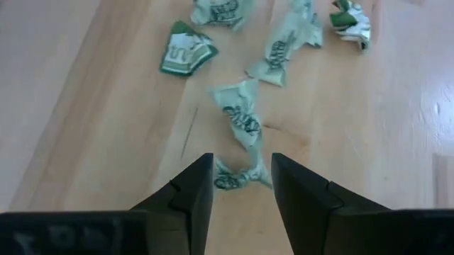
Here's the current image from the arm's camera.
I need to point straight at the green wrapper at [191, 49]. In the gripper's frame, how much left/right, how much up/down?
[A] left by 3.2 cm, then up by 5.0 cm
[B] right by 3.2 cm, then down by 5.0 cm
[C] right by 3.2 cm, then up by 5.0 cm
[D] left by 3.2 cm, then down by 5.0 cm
A
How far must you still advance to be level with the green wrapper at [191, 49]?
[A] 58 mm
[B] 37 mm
A
